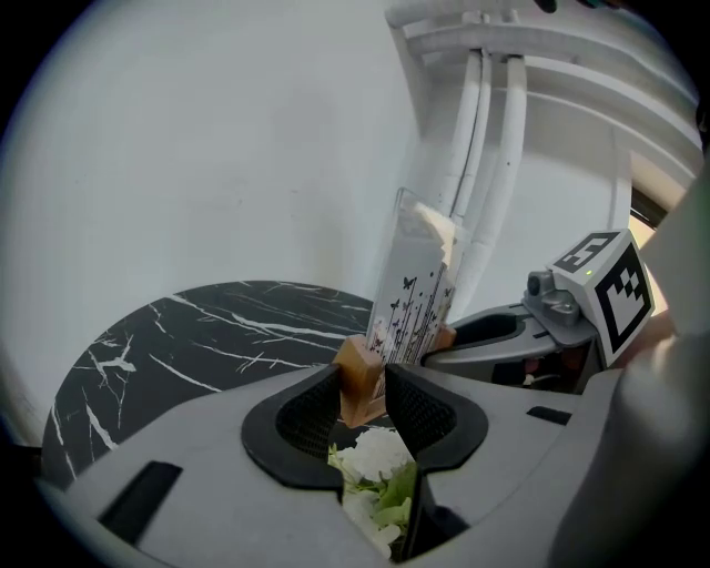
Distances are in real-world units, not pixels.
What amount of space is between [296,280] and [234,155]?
0.423m

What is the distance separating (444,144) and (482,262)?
0.686 meters

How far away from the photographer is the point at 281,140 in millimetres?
351

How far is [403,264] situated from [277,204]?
0.478m

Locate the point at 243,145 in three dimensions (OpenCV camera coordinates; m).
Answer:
(-0.282, -0.342, 0.297)

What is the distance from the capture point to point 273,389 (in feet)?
0.218

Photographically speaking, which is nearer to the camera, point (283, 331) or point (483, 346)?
point (483, 346)

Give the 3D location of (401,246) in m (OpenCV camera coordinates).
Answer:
(0.024, -0.021, 0.091)

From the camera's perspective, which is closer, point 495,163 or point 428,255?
point 428,255

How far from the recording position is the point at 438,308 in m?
0.123

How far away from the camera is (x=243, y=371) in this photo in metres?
0.208

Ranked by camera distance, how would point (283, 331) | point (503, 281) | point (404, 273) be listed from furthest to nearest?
1. point (503, 281)
2. point (283, 331)
3. point (404, 273)

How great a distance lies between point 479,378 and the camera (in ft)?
0.304

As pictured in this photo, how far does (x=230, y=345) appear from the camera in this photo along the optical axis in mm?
241

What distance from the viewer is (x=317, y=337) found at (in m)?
0.330

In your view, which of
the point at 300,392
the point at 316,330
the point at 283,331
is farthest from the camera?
the point at 316,330

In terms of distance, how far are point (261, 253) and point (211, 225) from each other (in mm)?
159

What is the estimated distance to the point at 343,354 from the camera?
0.346 feet

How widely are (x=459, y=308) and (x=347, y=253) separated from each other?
503 millimetres

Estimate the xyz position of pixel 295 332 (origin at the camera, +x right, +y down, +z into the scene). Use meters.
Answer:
(-0.127, 0.100, 0.325)

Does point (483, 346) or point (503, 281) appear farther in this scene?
point (503, 281)

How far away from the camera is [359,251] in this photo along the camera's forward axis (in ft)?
2.504

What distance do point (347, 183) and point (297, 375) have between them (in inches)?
25.34
